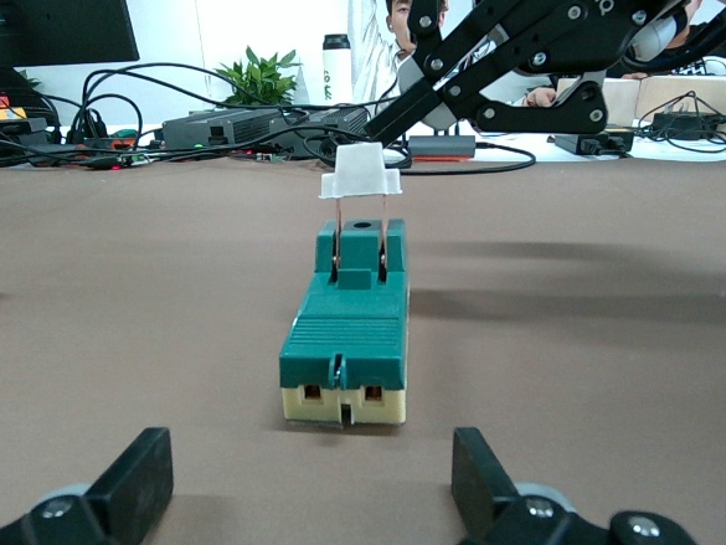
Input: At what distance from the camera does the switch located at (345, 345) appear? Tell me briefly.
Output: I'd estimate 6.7in.
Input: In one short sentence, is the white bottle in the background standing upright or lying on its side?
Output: The white bottle is standing upright.
Input: i need the depth for the spot at (488, 39)
Tell me briefly.
Output: It's roughly 9.7in from the lens.
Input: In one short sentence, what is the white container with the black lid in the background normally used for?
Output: It is normally used for holding a drink.
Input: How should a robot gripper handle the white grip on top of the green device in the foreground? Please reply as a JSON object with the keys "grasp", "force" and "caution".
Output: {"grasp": "close the fingers on opposite sides of the white grip", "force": "gentle but firm", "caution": "avoid touching or bending the copper-coloured metal blades beneath it"}
